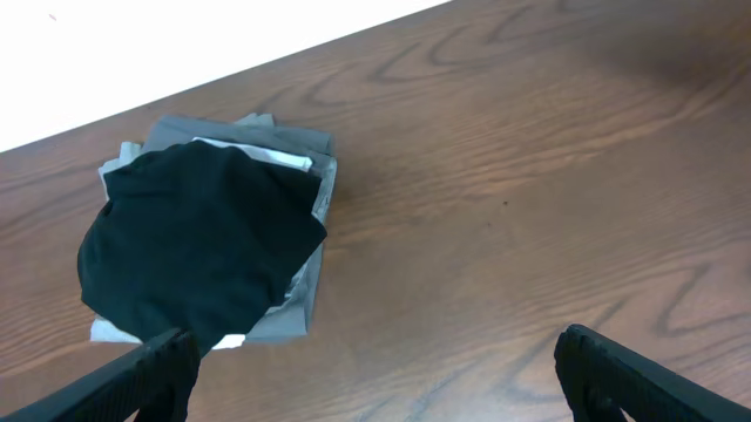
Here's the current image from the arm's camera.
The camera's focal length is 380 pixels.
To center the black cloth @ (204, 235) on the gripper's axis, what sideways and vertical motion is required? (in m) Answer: The sideways and vertical offset from the gripper's axis to the black cloth @ (204, 235) is 0.152 m to the left and 0.094 m down.
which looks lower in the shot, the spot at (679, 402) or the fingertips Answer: The spot at (679, 402) is lower in the shot.
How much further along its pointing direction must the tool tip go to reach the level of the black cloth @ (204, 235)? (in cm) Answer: The approach-axis offset between the TCP and the black cloth @ (204, 235) is 21.9 cm.
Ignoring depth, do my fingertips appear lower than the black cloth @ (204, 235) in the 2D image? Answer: Yes.
